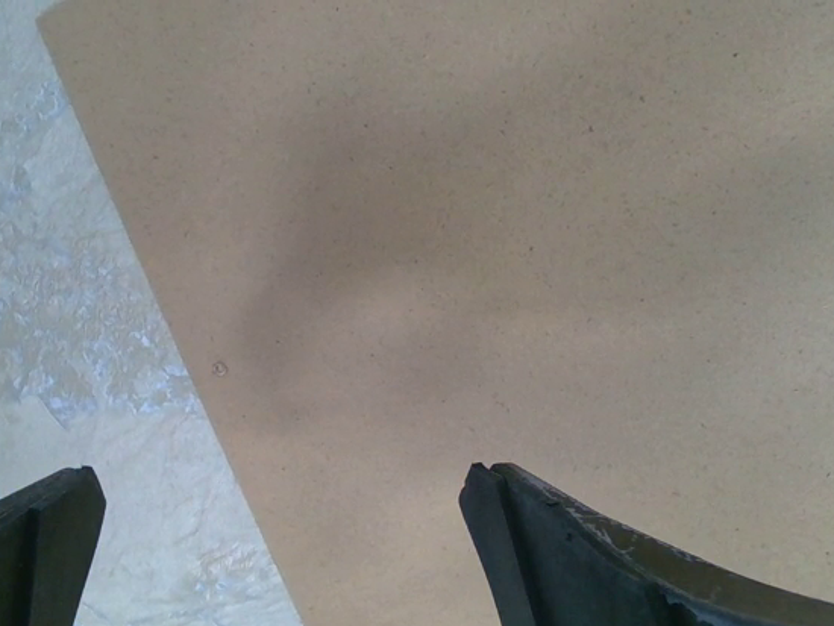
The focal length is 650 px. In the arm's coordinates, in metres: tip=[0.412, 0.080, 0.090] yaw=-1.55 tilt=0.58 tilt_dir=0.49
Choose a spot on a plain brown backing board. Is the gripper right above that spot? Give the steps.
Plain brown backing board: pixel (543, 235)
Where the gripper would land: (359, 383)
Error right in the image ≈ 0.052 m
Error up in the image ≈ 0.050 m
Image right, in the arm's axes = (cos(yaw), sin(yaw)) = (cos(-1.55), sin(-1.55)) = (0.021, -1.000)
Image up, in the arm's axes = (-sin(yaw), cos(yaw)) = (1.000, 0.021)
Move = error right × image right + error up × image up = 0.052 × (0.021, -1.000) + 0.050 × (1.000, 0.021) = (0.051, -0.051) m
Target = tip + move = (0.412, 0.080) + (0.051, -0.051) = (0.463, 0.029) m
Distance to move = √(0.051² + (-0.051)²) = 0.072 m
Lined up (within 0.02 m)? 0.072 ≥ 0.02, so no
